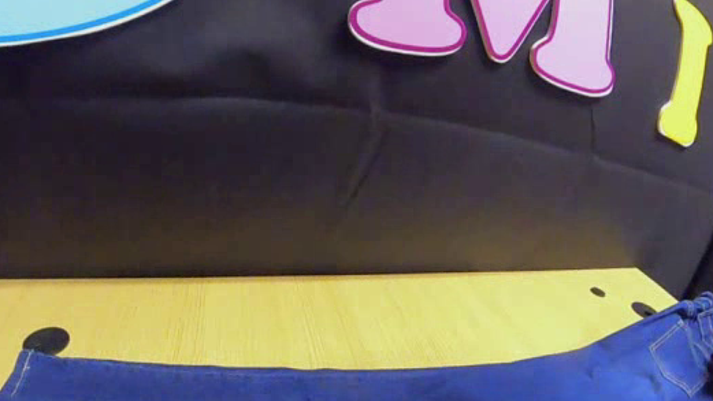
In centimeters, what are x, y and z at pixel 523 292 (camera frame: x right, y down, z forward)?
(25.1, 13.8, 60.5)

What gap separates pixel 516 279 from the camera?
2.096 ft

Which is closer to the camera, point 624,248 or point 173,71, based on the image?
point 173,71

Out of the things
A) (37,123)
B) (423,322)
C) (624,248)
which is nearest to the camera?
(37,123)

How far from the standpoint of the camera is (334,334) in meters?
0.463

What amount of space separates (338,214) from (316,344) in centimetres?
16.9

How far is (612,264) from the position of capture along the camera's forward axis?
70.6 centimetres

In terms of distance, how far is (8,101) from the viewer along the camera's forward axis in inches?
12.10

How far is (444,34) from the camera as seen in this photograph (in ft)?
1.266

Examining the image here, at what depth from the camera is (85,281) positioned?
48.9 centimetres

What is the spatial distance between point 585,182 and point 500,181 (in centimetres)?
14.4

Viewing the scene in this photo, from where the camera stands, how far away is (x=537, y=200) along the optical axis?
1.826 ft

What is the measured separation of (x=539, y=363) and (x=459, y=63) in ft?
1.203

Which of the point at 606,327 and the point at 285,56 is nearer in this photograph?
the point at 285,56

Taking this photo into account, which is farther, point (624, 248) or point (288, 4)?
point (624, 248)

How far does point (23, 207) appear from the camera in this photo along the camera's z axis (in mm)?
387

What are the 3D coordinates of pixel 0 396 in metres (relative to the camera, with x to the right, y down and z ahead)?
(-0.322, 0.192, 0.265)

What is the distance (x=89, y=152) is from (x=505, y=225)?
51.0 cm

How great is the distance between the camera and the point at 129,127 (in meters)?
0.369

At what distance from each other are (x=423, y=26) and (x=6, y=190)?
18.19 inches

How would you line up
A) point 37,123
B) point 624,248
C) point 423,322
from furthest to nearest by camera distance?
1. point 624,248
2. point 423,322
3. point 37,123

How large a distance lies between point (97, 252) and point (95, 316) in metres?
0.092

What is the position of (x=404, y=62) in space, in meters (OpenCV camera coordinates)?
(0.050, -0.148, 0.397)
